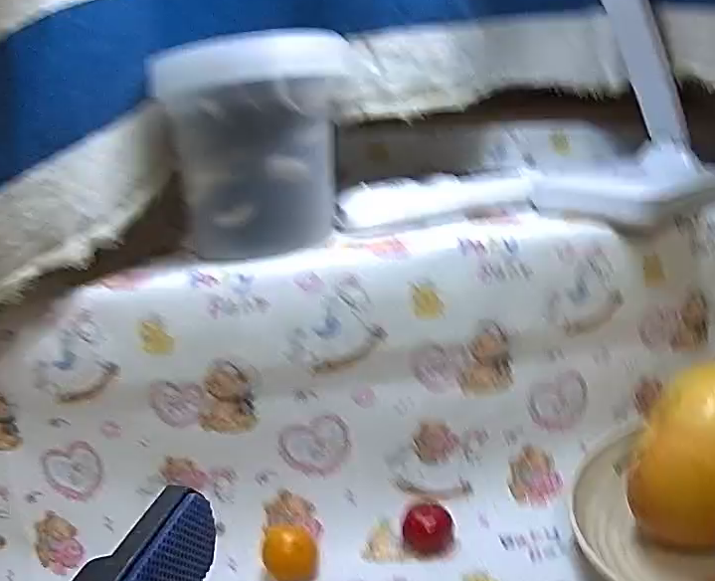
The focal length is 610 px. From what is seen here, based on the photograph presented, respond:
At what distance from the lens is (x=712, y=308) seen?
32.4cm

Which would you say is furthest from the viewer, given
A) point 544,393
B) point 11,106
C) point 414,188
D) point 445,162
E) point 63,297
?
point 445,162

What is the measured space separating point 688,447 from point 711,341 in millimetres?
147

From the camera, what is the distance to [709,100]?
373 mm

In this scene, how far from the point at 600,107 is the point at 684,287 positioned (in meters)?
0.17

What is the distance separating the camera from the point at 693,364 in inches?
12.90

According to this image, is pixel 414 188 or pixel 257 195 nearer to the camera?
pixel 257 195

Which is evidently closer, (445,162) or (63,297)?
(63,297)

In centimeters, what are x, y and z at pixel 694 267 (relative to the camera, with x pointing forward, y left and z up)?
(31.8, -19.5, 1.5)

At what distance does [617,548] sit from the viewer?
0.25 metres

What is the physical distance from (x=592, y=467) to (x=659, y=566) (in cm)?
7.1

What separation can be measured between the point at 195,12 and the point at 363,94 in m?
0.11

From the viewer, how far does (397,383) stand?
0.995 feet

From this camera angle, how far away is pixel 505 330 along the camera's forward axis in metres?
0.31

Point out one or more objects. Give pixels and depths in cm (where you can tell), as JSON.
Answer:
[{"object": "lidded clear plastic jar", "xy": [256, 149]}, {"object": "lit white desk lamp", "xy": [628, 50], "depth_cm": 32.9}]

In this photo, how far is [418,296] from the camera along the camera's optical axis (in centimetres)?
29.8

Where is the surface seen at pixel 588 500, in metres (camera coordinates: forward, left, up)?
(0.276, -0.113, -0.106)

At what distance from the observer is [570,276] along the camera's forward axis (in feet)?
1.01
